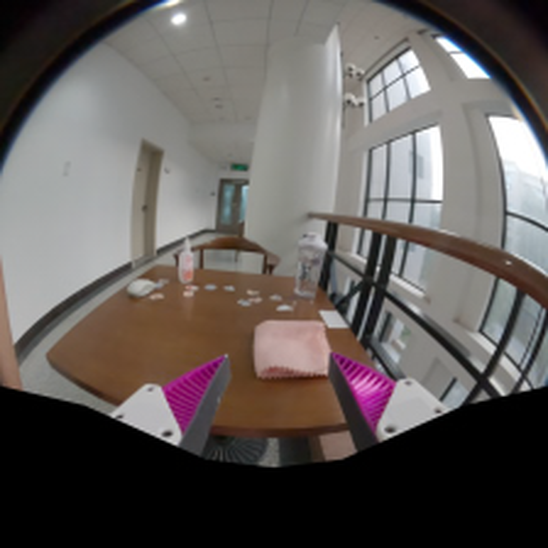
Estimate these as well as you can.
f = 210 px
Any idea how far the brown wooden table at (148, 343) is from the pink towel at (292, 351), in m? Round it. 0.3 metres
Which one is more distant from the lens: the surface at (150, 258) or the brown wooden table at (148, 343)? the surface at (150, 258)
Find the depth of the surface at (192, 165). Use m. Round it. 5.0 metres
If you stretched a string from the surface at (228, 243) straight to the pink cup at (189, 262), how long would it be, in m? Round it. 0.8 metres
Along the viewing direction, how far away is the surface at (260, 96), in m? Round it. 3.0 metres
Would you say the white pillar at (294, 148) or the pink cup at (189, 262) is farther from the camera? the white pillar
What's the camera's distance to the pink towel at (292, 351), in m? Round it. 0.4 metres
